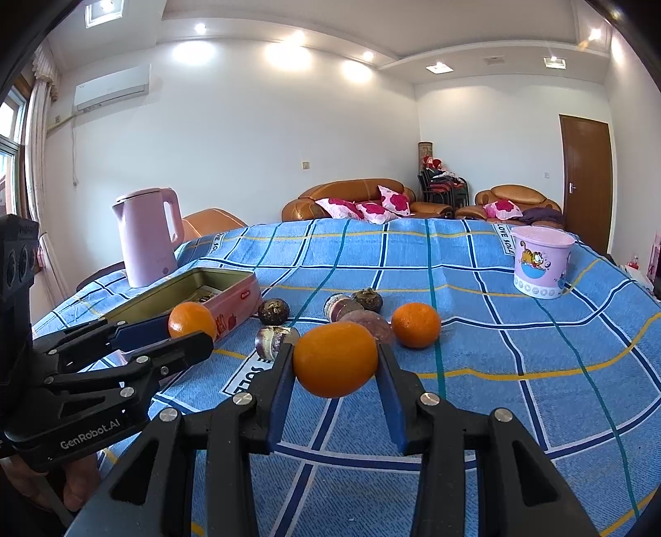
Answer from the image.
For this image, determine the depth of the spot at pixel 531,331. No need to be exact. Approx. 20 centimeters.
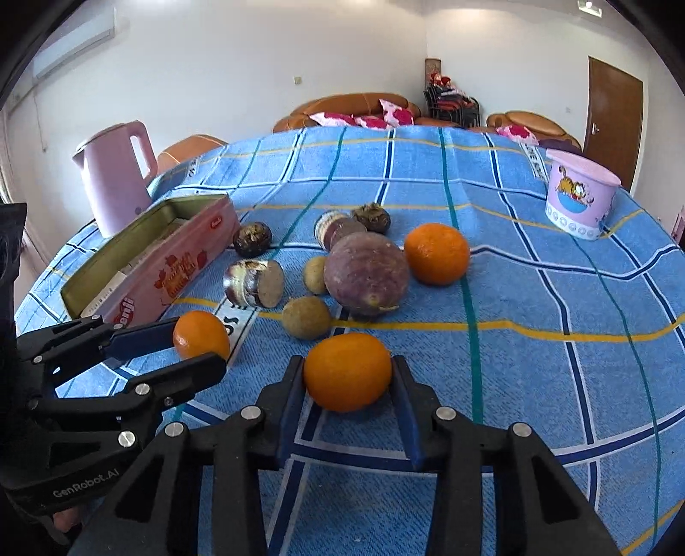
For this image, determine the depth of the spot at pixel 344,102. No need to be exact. Approx. 223 centimeters.
